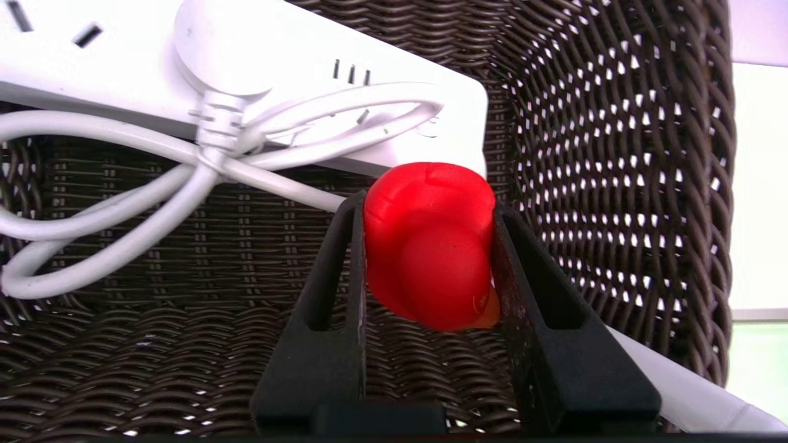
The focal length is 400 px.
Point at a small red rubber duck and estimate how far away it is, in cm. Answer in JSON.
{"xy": [431, 245], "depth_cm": 9.8}
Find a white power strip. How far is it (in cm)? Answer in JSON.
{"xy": [123, 74], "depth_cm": 11.2}
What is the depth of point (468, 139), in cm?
18.0
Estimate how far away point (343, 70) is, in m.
0.14
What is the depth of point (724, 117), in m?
0.13
